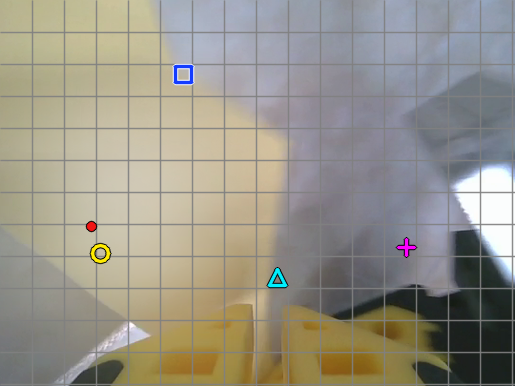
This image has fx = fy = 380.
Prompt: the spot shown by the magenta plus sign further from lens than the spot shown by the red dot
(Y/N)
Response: Y.

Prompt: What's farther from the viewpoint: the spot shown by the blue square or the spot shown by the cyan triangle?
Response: The spot shown by the cyan triangle.

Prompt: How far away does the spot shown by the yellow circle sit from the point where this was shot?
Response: 9.3 centimeters.

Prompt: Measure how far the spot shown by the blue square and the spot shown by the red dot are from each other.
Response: 4.6 centimeters.

